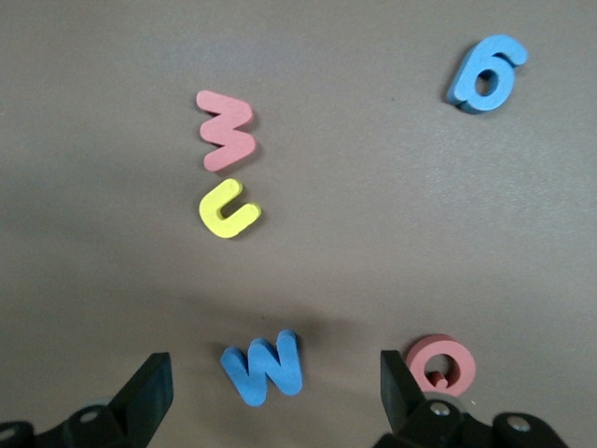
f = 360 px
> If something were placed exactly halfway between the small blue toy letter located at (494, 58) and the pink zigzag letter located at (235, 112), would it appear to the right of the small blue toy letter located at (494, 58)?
no
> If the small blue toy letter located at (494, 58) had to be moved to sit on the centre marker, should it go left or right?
left
